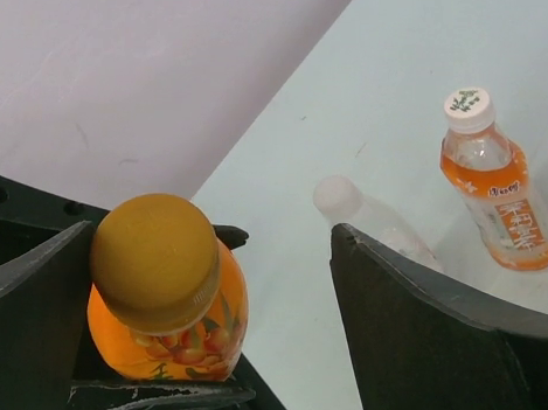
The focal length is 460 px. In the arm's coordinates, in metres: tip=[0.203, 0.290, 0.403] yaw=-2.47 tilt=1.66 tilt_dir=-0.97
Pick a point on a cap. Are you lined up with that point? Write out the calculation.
Cap: pixel (154, 245)
Spot straight below the gripper: (211, 233)
Offset right in the picture ≈ -0.007 m
Offset up in the picture ≈ -0.012 m
Picture right, in the arm's axes = (cos(yaw), sin(yaw)) = (cos(-2.47), sin(-2.47)) = (-0.783, -0.622)
Picture up, in the arm's axes = (-sin(yaw), cos(yaw)) = (0.622, -0.783)
Move = offset right × picture right + offset up × picture up = -0.007 × (-0.783, -0.622) + (-0.012) × (0.622, -0.783) = (-0.002, 0.014) m
Target = tip + move = (0.203, 0.290) + (-0.002, 0.014) = (0.201, 0.304) m
Distance to move = √((-0.002)² + 0.014²) = 0.014 m
Lined up (within 0.02 m)? 0.014 < 0.02, so yes
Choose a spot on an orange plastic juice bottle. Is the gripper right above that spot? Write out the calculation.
Orange plastic juice bottle: pixel (484, 164)
Spot straight below the gripper: (211, 233)
Offset right in the picture ≈ 0.088 m
Offset up in the picture ≈ 0.142 m
Picture right, in the arm's axes = (cos(yaw), sin(yaw)) = (cos(-2.47), sin(-2.47)) = (-0.783, -0.622)
Picture up, in the arm's axes = (-sin(yaw), cos(yaw)) = (0.622, -0.783)
Move = offset right × picture right + offset up × picture up = 0.088 × (-0.783, -0.622) + 0.142 × (0.622, -0.783) = (0.019, -0.166) m
Target = tip + move = (0.203, 0.290) + (0.019, -0.166) = (0.222, 0.124) m
Distance to move = √(0.019² + (-0.166)²) = 0.167 m
Lined up (within 0.02 m)? 0.167 ≥ 0.02, so no
